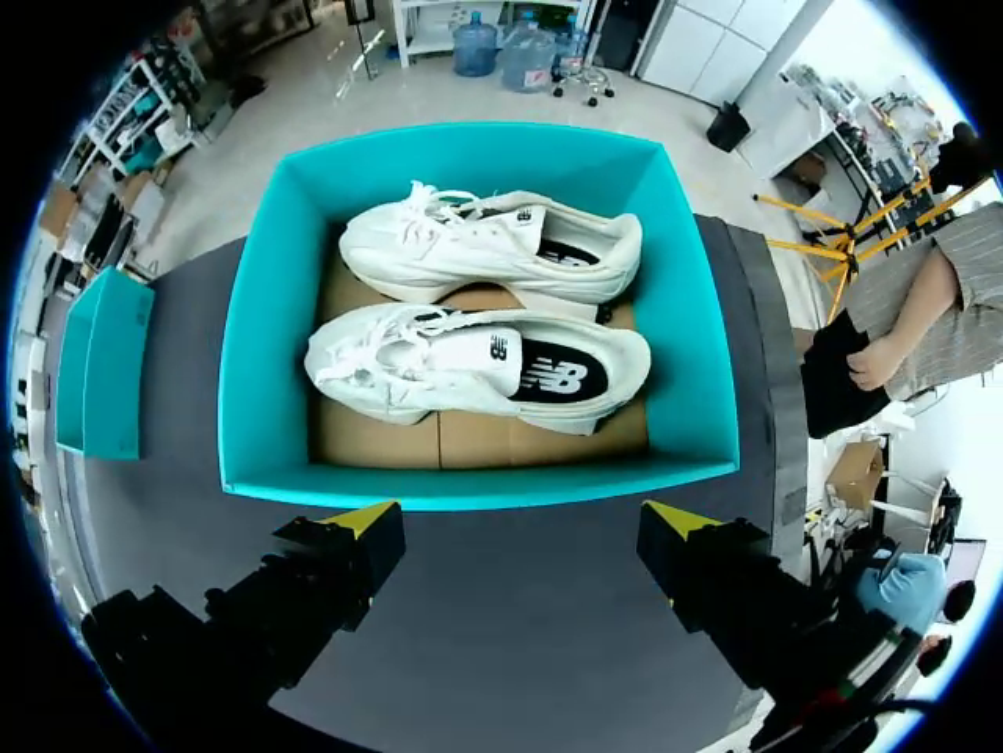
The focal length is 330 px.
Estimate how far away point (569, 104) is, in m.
1.390
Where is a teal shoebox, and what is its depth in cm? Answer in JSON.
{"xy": [593, 171], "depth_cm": 27.7}
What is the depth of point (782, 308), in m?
0.390
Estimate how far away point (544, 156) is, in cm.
25.6
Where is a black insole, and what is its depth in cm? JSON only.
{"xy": [558, 372], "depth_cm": 27.6}
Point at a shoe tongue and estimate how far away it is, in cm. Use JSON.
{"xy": [489, 352], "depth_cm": 22.5}
